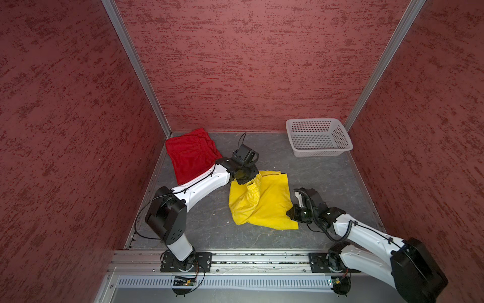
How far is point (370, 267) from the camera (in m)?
0.54
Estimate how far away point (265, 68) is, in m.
0.92
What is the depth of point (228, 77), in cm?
96.6
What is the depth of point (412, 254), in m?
0.47
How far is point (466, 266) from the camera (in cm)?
56.5
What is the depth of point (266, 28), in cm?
78.5
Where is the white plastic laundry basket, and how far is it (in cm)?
(329, 137), 121.2 cm
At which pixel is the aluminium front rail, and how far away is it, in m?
(123, 262), 0.762 m
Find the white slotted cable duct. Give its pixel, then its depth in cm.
(202, 283), 71.2 cm
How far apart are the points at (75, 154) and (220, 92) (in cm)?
68.3
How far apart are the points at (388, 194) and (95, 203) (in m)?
1.25
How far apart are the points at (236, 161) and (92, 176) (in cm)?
52.3
